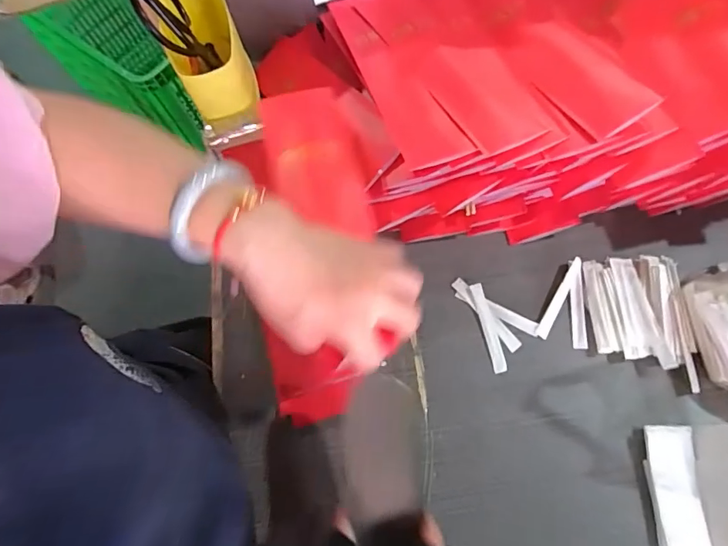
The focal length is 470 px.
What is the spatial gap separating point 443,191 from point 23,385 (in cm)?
35.6

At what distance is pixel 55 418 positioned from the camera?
227 millimetres

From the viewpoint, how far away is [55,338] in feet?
0.87

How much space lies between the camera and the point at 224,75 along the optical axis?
18.60 inches

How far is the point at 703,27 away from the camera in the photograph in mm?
442

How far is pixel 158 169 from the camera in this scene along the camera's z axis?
30.9 centimetres

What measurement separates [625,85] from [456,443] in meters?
0.37

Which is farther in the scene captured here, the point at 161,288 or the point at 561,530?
the point at 161,288

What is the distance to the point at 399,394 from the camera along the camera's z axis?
0.45 m

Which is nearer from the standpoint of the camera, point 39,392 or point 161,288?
point 39,392

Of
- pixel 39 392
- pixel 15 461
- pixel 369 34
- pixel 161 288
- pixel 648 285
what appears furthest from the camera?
pixel 161 288

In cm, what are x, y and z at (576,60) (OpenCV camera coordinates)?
(21.1, -21.1, 45.3)

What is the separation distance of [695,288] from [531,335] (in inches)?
6.21

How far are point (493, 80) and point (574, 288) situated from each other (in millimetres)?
228

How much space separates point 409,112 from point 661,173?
0.806 feet

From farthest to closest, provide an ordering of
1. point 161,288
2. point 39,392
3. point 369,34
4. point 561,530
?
1. point 161,288
2. point 369,34
3. point 561,530
4. point 39,392

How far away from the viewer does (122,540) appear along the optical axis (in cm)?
22.6

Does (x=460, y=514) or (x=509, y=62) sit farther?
(x=509, y=62)

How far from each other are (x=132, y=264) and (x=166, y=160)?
0.95 metres

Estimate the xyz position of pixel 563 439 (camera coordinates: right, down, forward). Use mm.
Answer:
(186, 155, 425)

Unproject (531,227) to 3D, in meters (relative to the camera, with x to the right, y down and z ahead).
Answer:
(0.181, -0.049, 0.493)

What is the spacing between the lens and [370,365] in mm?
332

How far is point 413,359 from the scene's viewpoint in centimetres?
46.4
